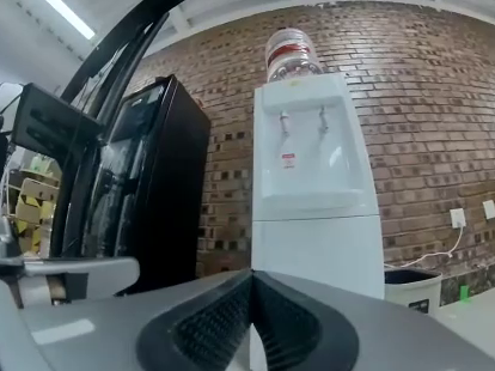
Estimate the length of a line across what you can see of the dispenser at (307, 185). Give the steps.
Real size ~ 29.2 cm
Edge pixels: (252, 185), (374, 185)
Size in the image = 374 - 252 = 122 px
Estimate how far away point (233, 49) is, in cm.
128.9
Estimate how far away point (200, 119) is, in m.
0.93
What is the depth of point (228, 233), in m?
0.84
